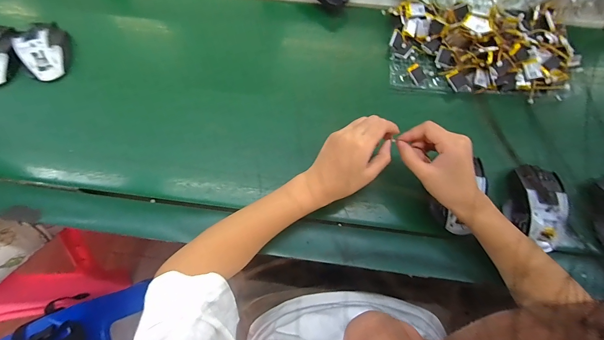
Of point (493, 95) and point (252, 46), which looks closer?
point (493, 95)

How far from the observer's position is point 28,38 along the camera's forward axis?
0.480m

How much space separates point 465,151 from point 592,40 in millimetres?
434

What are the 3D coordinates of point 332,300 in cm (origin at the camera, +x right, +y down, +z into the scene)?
(5.5, 23.6, 51.4)

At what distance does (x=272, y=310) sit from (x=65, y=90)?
54.7 centimetres

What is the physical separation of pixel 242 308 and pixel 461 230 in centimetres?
42.7

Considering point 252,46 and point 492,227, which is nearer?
point 492,227

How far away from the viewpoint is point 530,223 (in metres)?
0.370

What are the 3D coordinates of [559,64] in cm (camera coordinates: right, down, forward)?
(40.5, -16.6, 44.7)

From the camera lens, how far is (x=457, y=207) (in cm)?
32.6

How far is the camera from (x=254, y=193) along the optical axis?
1.367 feet

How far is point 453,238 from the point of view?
381 millimetres

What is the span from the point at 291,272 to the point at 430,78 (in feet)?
1.470

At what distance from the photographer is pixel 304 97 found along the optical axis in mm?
450

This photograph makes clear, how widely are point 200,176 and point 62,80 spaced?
0.327 m

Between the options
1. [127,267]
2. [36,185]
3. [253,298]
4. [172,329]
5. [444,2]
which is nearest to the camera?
[172,329]

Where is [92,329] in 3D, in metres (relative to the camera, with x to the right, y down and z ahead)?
(-0.435, 0.331, 0.590)

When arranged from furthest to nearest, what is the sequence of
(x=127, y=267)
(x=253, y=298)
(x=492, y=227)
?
(x=127, y=267), (x=253, y=298), (x=492, y=227)

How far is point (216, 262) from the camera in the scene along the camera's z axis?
1.155 feet

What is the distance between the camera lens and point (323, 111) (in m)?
0.439

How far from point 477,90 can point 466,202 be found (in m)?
0.243

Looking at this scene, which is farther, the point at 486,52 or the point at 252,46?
the point at 252,46

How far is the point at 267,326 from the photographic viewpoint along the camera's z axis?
1.649 feet
